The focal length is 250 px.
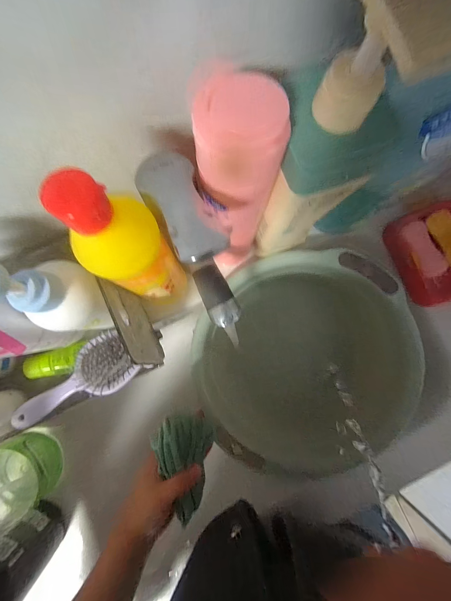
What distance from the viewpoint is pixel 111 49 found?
32.0cm

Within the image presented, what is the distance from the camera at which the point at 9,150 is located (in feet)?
1.00

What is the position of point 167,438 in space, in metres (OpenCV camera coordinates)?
(-0.063, 0.150, 0.267)

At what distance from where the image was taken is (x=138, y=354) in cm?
24.2

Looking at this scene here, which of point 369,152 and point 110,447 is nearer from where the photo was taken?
point 369,152

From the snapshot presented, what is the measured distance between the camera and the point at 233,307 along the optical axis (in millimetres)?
228

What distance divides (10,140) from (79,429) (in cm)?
39.9

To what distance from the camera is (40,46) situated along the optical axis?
0.924 feet

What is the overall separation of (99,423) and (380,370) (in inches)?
17.20

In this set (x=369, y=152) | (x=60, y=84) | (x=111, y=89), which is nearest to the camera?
(x=369, y=152)

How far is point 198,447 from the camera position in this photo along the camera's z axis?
0.895 ft

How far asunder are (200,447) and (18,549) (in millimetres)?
214

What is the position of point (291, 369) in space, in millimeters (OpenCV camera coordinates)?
(118, 123, 440)

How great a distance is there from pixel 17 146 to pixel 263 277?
359 millimetres

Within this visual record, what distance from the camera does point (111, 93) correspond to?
1.123ft

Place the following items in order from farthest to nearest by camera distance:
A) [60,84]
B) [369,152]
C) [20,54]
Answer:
1. [60,84]
2. [20,54]
3. [369,152]

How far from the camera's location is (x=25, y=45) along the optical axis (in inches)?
10.78

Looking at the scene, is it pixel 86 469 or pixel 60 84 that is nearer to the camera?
pixel 60 84

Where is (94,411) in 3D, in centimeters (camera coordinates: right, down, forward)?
(-21.0, 17.8, 39.4)

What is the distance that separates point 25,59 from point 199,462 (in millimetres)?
497

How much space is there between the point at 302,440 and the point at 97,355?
0.34 meters

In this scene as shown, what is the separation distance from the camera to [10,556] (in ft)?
0.82

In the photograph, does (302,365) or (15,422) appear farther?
(302,365)
